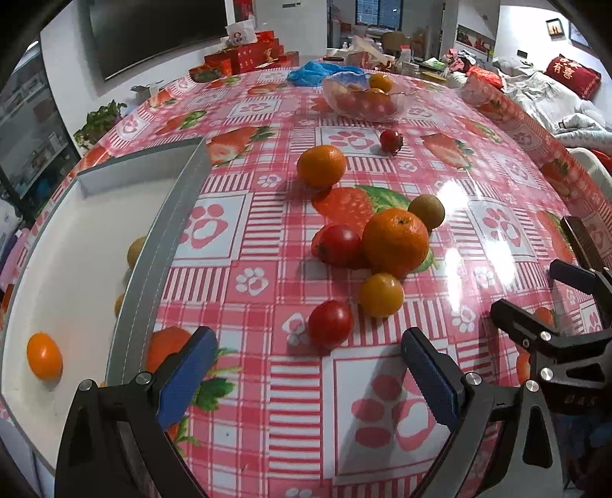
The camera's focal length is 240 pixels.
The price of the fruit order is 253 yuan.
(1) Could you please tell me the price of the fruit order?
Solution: 253 yuan
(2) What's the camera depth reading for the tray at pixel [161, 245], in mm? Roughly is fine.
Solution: 128 millimetres
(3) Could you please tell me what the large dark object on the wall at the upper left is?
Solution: It is a flat-screen television.
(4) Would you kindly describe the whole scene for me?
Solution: A table in an indoor room is covered with a red and white patterned cloth showing strawberries and paw prints. Several small round red, orange and brownish fruits are spread over it, with a pale open container on the left and a clear bowl further back. Black gripper fingers with blue pads reach in from the bottom and right edges.
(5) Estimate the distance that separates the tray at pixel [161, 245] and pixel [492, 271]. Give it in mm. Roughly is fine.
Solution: 229 millimetres
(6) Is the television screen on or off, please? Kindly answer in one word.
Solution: Off
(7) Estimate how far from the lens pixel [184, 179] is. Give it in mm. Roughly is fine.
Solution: 152 millimetres
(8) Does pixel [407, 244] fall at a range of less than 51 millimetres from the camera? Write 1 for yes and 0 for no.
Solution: 0
